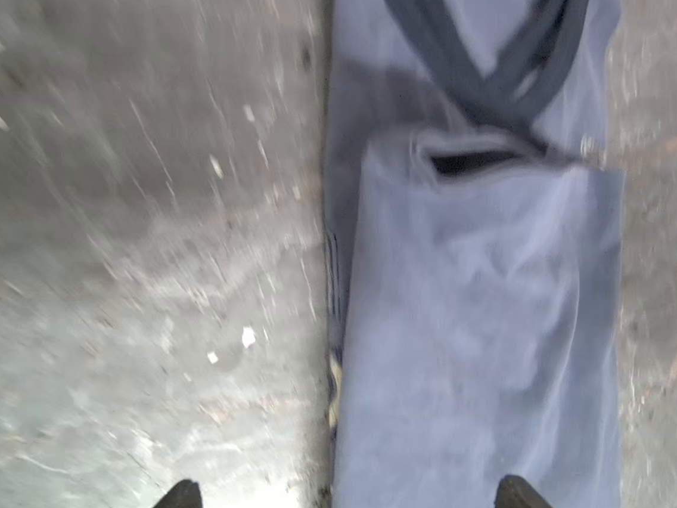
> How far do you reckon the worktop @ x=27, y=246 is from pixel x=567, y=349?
10.6 inches
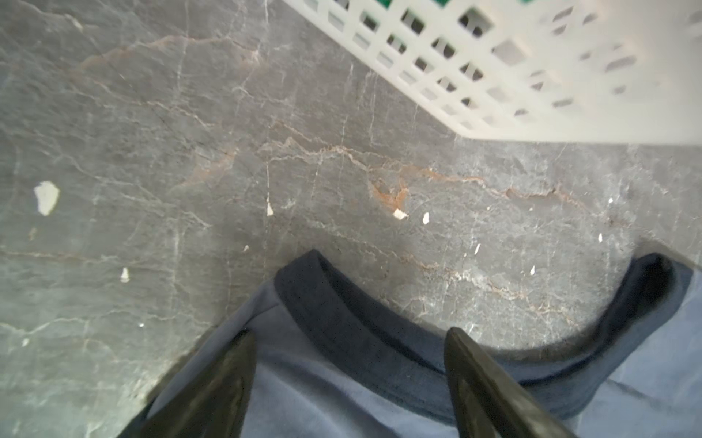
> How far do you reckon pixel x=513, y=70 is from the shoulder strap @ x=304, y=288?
4.0 inches
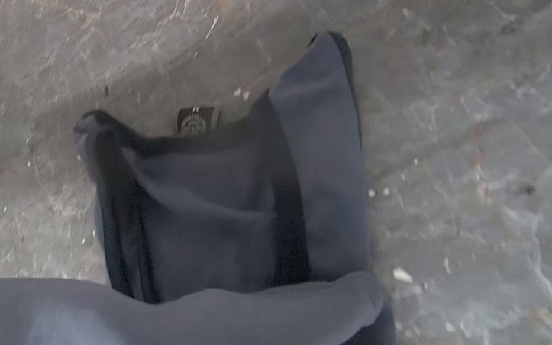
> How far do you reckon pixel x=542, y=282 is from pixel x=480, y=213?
1.5 inches
